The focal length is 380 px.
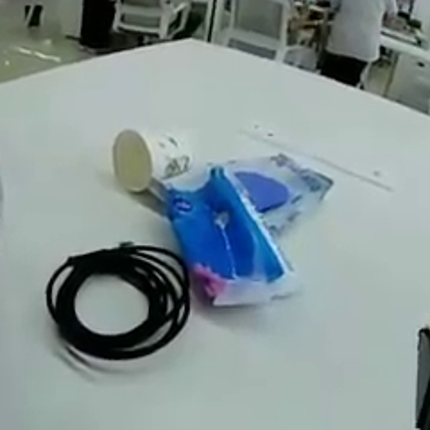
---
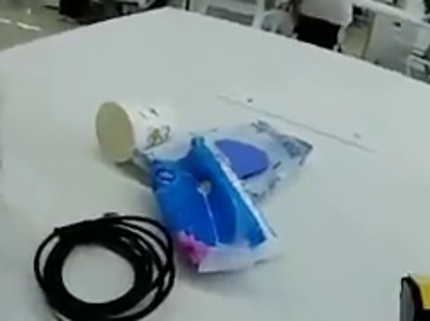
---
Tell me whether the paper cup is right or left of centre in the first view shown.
left
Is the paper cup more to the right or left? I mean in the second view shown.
left
